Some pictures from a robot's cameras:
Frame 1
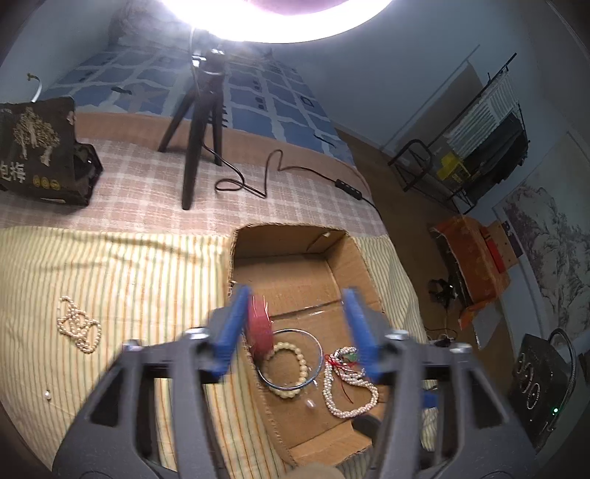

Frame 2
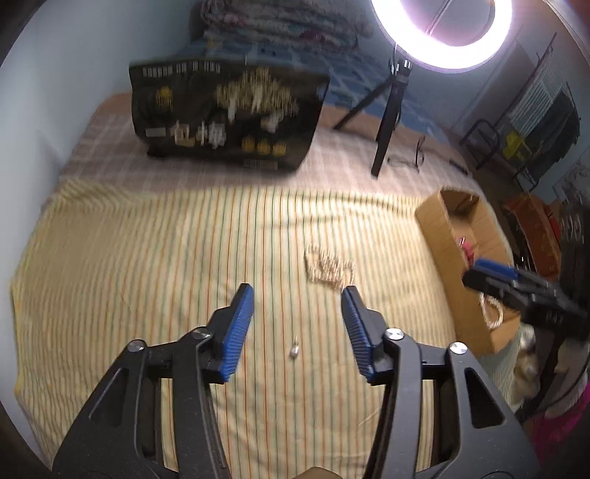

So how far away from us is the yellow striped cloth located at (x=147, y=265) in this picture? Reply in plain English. I'd say 0.196 metres.
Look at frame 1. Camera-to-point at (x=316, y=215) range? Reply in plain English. Somewhere near 0.400 metres.
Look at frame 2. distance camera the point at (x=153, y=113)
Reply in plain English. Roughly 0.211 metres from the viewpoint.
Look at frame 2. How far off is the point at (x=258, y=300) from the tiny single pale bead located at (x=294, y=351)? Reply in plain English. Roughly 0.062 metres in a straight line.
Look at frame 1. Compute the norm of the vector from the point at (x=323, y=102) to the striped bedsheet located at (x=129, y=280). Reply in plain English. It's about 1.741 metres.
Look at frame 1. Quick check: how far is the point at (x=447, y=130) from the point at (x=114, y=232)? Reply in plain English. Close to 2.012 metres.
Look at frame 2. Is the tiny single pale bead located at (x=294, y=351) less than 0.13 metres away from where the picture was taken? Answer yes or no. no
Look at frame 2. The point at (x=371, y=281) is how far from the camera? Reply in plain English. It's about 0.257 metres away.
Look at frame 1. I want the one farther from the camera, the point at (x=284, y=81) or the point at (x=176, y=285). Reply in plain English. The point at (x=284, y=81) is deeper.
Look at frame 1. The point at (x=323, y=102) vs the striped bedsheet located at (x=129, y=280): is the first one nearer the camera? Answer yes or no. no
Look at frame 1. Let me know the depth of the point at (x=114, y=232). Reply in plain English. Somewhere near 0.201 metres.
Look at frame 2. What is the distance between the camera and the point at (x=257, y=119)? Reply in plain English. Maybe 0.241 metres.
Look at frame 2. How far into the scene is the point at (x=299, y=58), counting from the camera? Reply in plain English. The camera is 0.676 metres from the point at (x=299, y=58).
